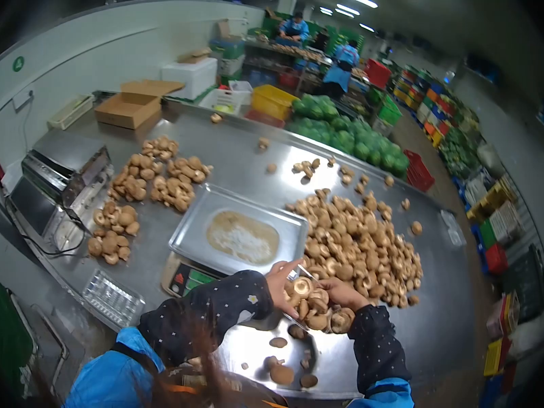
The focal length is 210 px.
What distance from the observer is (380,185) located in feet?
3.691

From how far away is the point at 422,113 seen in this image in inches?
229.15

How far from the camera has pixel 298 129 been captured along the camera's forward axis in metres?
2.125

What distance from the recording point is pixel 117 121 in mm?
838

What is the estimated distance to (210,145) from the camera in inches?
38.73

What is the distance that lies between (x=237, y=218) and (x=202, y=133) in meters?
0.656

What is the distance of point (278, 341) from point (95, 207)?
29.72 inches

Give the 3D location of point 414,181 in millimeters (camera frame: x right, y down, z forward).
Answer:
(1834, -283, 2226)

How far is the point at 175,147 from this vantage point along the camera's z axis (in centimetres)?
79.8

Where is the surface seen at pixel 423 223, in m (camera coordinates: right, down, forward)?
(0.860, 0.116, 0.955)

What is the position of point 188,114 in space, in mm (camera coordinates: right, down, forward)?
(-482, -513, 1059)

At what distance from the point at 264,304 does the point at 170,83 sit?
1.402 m

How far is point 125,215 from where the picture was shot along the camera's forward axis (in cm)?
54.3

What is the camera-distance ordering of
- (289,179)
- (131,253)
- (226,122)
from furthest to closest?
(226,122) → (289,179) → (131,253)

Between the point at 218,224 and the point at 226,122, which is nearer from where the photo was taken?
the point at 218,224

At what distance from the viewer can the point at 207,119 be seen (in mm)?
1061

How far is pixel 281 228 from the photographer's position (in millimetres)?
608

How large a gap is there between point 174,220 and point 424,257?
1108 millimetres

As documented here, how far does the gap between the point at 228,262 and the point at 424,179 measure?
114.17 inches

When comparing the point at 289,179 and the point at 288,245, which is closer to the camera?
the point at 288,245

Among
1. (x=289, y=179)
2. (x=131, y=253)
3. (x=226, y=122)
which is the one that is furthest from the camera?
(x=226, y=122)

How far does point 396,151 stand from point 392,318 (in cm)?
188.4

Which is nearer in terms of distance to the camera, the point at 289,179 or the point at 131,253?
the point at 131,253
